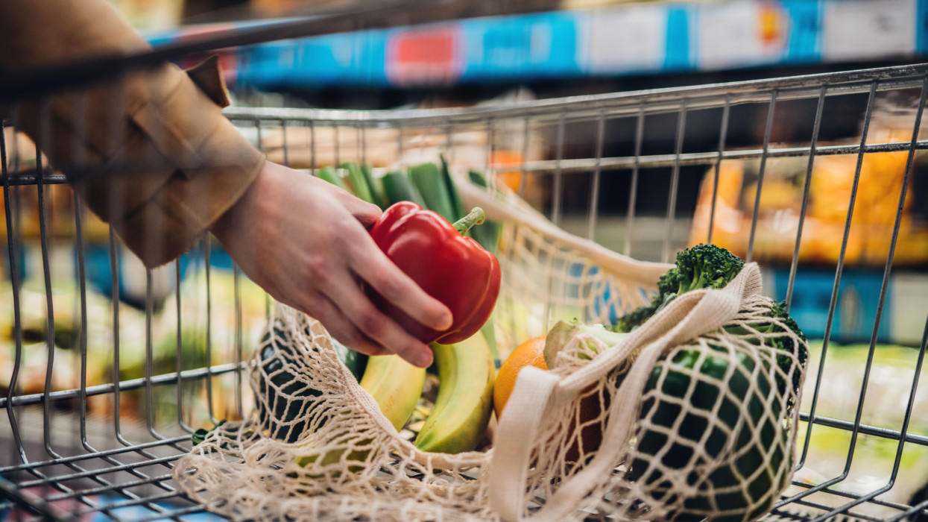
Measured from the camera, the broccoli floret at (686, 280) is 509 mm away.
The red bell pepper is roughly 85 mm across.
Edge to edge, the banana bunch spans 98 mm.
